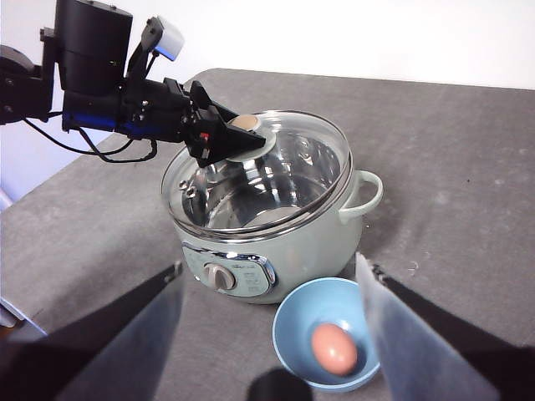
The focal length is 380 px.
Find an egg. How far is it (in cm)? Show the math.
Position in the image: (333, 347)
Edge pixels: (319, 363), (348, 334)
Apparent span = √((348 − 319)² + (363 − 334)²) = 41 px
True span ≈ 4.3 cm
Distance = focal length × true span ÷ apparent span = 380 × 4.3 ÷ 41 = 39.9 cm
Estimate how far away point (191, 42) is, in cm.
109.4
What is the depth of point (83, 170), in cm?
82.2
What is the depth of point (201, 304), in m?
0.503
